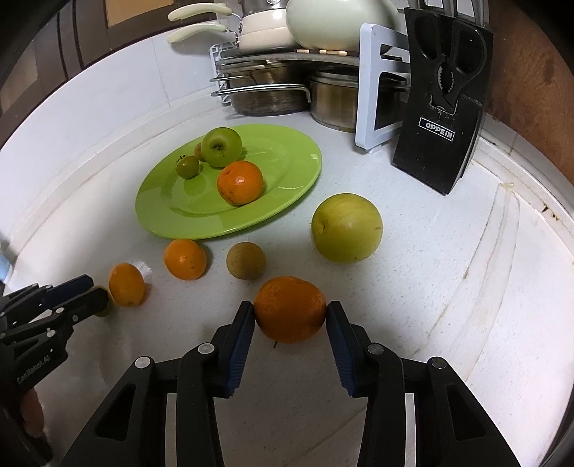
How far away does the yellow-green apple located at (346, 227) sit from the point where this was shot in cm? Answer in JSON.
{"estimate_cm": 13.4}
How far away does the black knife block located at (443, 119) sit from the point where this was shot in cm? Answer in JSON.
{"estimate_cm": 15.8}
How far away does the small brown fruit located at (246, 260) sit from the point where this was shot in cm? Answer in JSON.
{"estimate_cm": 14.7}
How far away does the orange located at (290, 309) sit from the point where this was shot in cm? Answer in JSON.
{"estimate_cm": 10.7}
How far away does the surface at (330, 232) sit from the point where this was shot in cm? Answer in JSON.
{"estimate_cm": 14.0}
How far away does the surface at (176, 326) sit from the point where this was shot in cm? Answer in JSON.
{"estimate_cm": 14.0}
